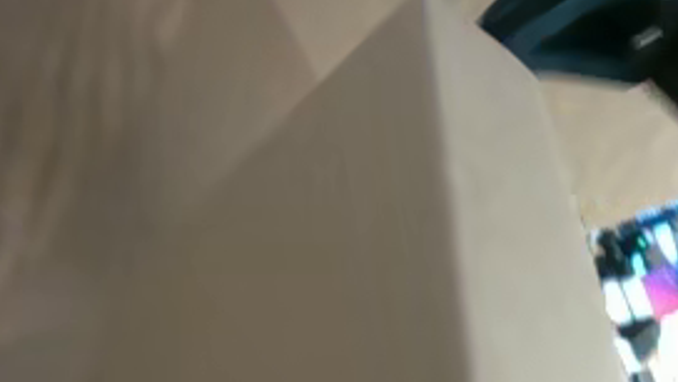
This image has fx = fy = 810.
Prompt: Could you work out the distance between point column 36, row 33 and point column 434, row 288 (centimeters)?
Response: 40.0 cm.

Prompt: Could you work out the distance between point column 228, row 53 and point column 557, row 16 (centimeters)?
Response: 50.1 cm.

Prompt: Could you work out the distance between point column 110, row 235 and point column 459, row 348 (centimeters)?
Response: 37.3 cm.

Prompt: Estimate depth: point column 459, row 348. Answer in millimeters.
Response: 110 mm.

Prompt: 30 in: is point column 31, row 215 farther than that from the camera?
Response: No.

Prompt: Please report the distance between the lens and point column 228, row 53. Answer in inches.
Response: 27.5 in.

